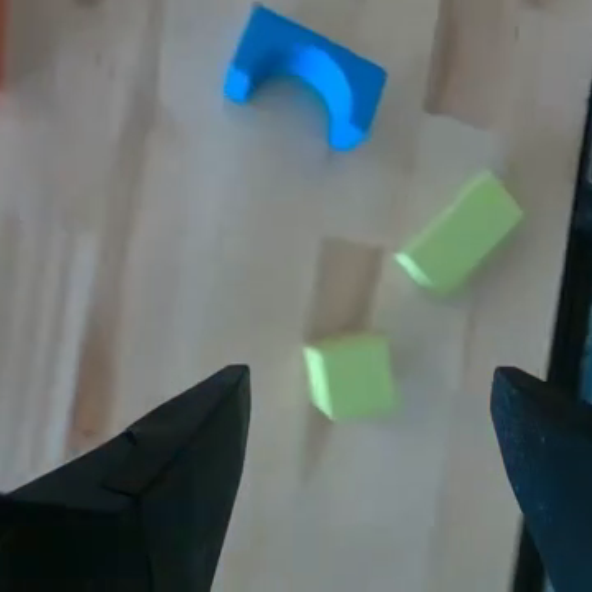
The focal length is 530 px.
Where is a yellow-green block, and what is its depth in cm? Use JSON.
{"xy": [439, 257], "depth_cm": 24.6}
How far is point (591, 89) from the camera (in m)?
0.28
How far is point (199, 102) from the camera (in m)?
0.23
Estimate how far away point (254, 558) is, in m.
0.24
